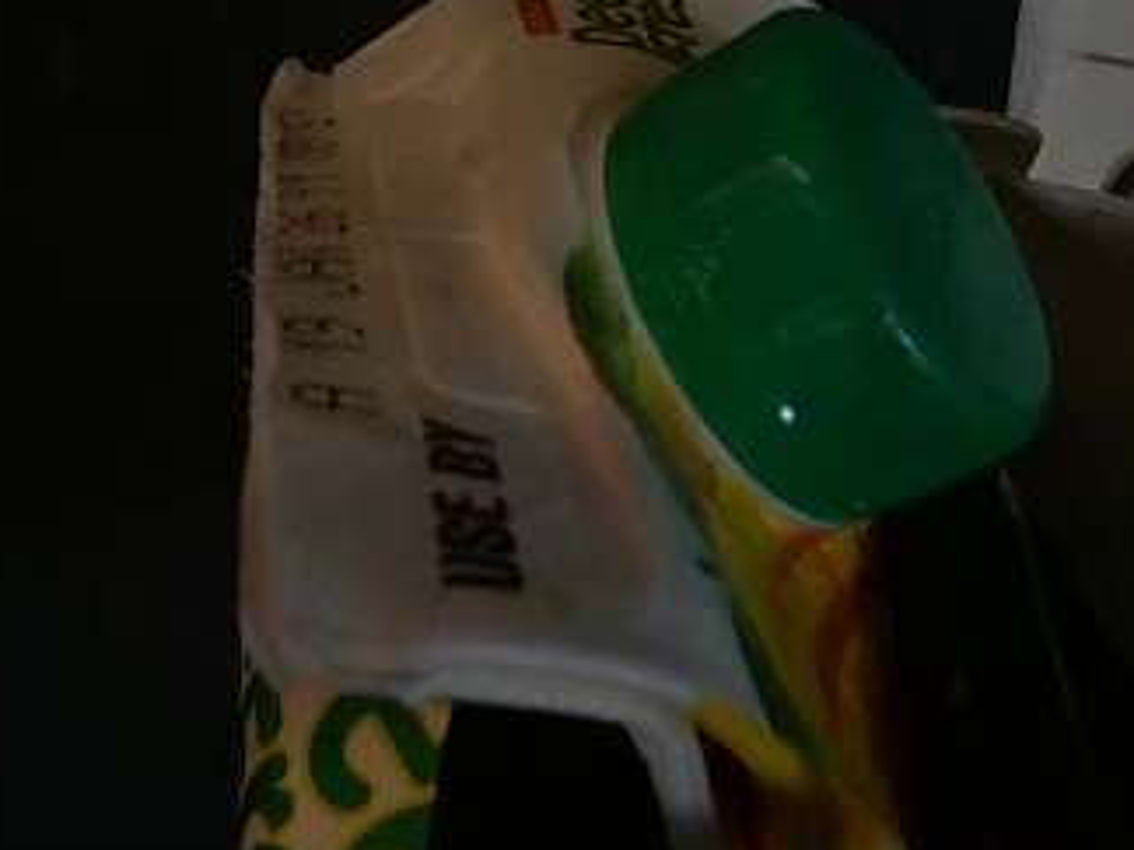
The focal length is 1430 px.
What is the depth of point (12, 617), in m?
0.448
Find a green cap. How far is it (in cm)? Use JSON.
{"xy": [813, 274], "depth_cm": 6.5}
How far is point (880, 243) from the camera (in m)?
0.065
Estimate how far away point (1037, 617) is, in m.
0.073
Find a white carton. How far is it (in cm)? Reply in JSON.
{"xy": [453, 484], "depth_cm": 6.5}
